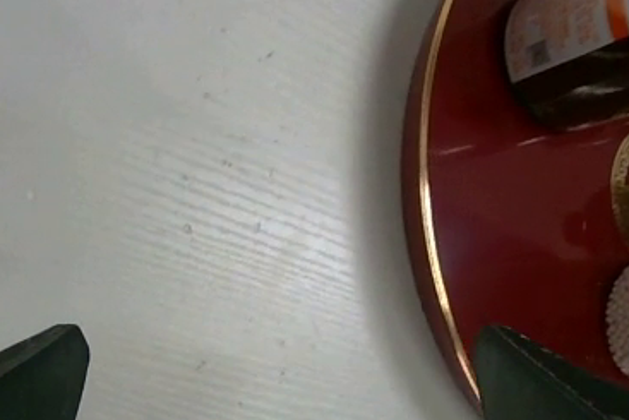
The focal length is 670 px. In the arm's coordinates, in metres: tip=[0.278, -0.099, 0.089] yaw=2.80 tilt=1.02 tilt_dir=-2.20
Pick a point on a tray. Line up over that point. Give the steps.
Tray: at (523, 235)
Going straight down, the gripper lands at: (185, 334)
Offset right in the image ≈ 0.140 m
Offset up in the image ≈ 0.039 m
Image right, in the arm's axes = (cos(yaw), sin(yaw)) = (cos(2.80), sin(2.80)) = (-0.942, 0.335)
Image up, in the arm's axes = (-sin(yaw), cos(yaw)) = (-0.335, -0.942)
Move = offset right · image right + offset up · image up = 0.140 · (-0.942, 0.335) + 0.039 · (-0.335, -0.942) = (-0.145, 0.010) m
Goal = tip + move = (0.278, -0.099) + (-0.145, 0.010) = (0.133, -0.089) m
Distance to move = √((-0.145)² + 0.010²) = 0.145 m
Lined up before moving (within 0.02 m)? 0.145 ≥ 0.02, so no
